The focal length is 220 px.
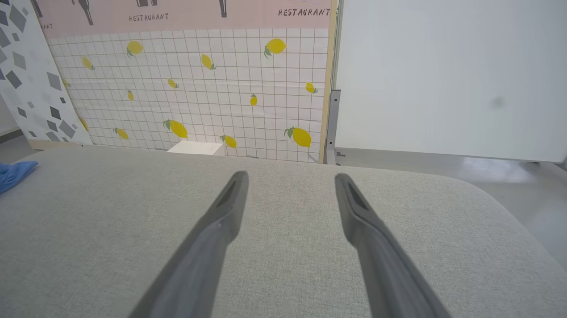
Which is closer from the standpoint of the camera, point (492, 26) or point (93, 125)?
point (492, 26)

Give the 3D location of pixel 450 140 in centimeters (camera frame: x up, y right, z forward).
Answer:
(9.1, 79.9, 104.0)

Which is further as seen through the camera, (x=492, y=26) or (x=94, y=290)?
(x=492, y=26)

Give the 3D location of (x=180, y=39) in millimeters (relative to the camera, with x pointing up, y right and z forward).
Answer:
(472, -406, 858)

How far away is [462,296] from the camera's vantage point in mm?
225

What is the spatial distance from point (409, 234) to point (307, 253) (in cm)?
14.5

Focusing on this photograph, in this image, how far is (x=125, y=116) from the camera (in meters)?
1.09

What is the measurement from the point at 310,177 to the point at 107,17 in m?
1.07

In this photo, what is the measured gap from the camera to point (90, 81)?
1024 mm

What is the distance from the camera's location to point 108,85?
1015mm

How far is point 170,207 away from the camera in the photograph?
342 mm

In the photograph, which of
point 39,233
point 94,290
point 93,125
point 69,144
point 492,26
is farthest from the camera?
point 69,144

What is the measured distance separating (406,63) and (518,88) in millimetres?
485

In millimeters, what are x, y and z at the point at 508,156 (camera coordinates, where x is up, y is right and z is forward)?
(14, 1087, 1028)

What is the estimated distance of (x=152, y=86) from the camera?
0.98 meters

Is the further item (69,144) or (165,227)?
(69,144)

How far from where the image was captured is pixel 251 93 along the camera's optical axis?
0.92 meters

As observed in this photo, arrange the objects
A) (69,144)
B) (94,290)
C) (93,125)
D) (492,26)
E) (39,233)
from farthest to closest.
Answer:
(69,144), (93,125), (492,26), (39,233), (94,290)

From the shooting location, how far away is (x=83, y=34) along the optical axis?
2.980ft

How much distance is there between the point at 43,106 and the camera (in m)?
1.17

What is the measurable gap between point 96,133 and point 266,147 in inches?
37.80

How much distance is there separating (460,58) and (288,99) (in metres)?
0.72

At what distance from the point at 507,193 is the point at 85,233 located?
55.07 inches
